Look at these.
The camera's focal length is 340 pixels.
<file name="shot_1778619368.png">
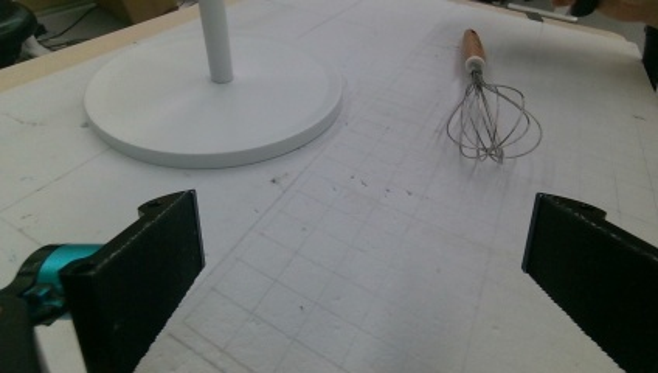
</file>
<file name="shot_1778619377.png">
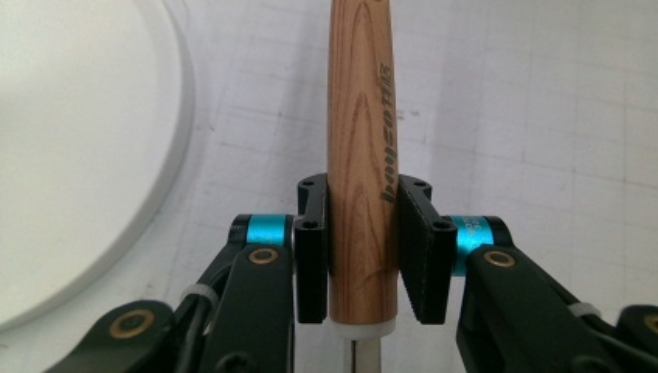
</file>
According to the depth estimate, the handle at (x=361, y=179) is 8 cm from the camera.
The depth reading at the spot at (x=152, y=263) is 15 cm.
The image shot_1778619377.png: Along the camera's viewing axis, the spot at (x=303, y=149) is 16 cm out.
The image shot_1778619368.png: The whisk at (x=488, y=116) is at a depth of 30 cm.
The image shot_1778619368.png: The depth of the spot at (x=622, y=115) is 31 cm.
